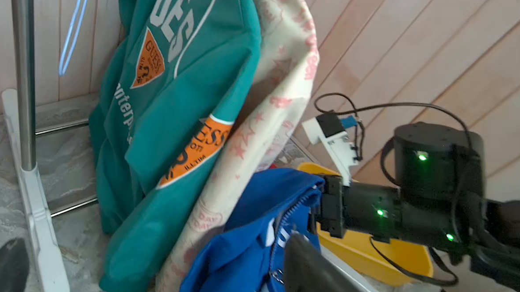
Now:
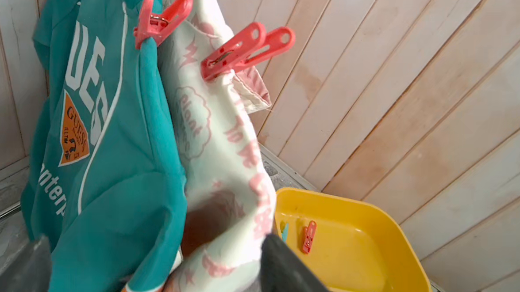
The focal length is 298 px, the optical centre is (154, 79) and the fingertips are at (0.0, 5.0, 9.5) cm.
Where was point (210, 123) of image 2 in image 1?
[282, 14]
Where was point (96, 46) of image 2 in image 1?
out of view
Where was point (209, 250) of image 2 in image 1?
[274, 92]
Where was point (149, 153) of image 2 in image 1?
[240, 24]
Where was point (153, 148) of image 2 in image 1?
[245, 18]
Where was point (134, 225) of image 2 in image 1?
[221, 75]
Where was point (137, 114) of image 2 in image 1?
[232, 5]
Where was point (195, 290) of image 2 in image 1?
[263, 124]
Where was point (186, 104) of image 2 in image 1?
[265, 6]
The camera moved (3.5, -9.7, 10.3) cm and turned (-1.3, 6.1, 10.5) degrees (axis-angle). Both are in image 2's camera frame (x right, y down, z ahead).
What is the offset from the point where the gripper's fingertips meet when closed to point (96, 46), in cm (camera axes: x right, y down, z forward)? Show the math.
Match in image 1: out of view, so can't triangulate
Estimated depth ≈ 32.1 cm
Right of the camera ≈ -6.3 cm
Down from the camera ≈ -3.4 cm
From the fingertips = (right, down, depth) - fingertips = (-6.3, -3.4, 32.1) - (0.0, 5.0, 9.5) = (-6.3, -8.4, 22.6) cm
Would the fingertips close on that exact spot? no
